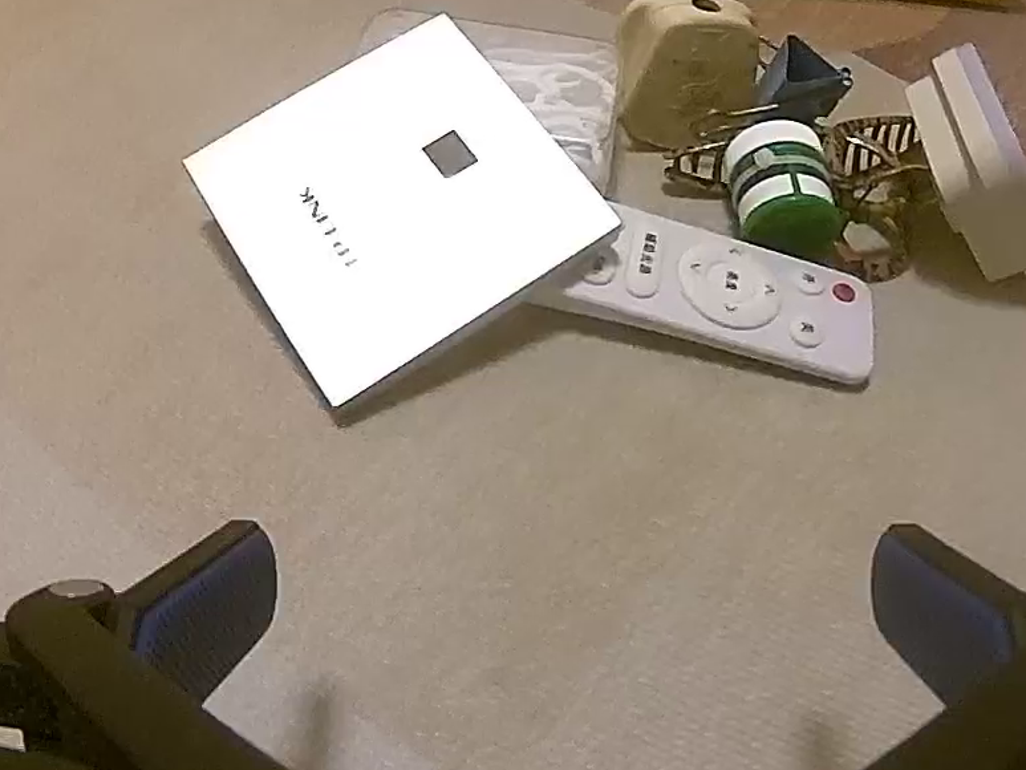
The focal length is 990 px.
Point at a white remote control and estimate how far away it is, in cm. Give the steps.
Pixel: (665, 275)
Edges: (584, 254), (872, 330)
Size in pixels = √((872 - 584)² + (330 - 254)²) = 298 px
Actual size ≈ 8.6 cm
Depth = focal length × actual size / size in pixels = 990 × 8.6 / 298 = 28.6 cm
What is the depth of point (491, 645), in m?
0.206
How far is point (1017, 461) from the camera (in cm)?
25.9
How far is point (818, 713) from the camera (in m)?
0.204
